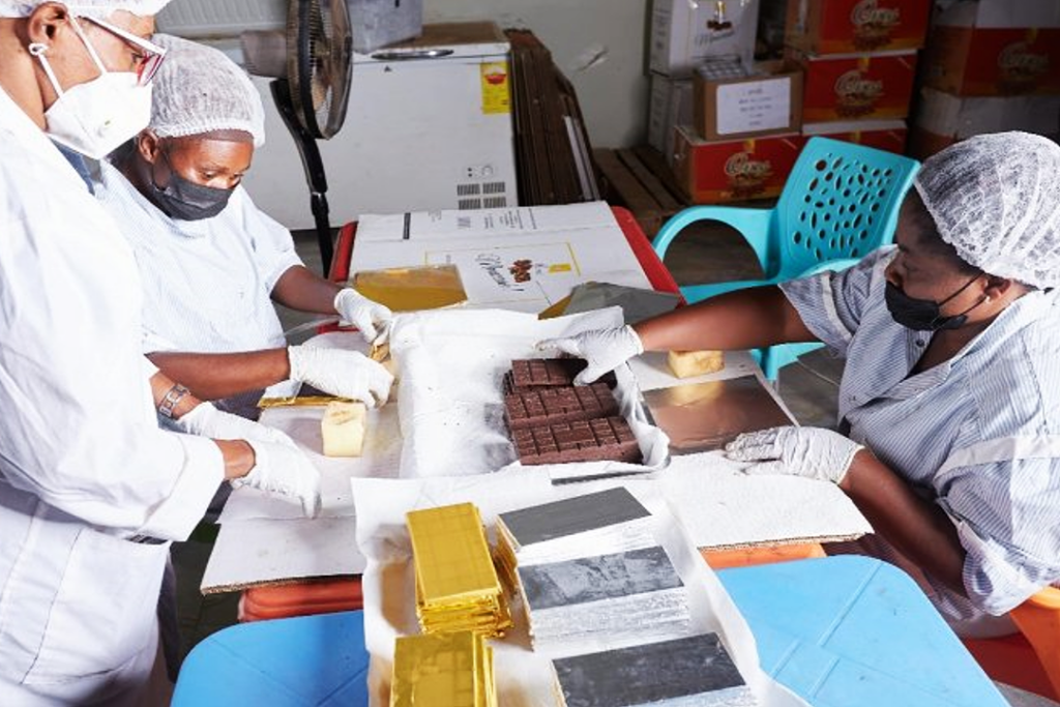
Input: Checking: how far is the white face mask at (95, 108) from my camera right now?
Output: 147 cm.
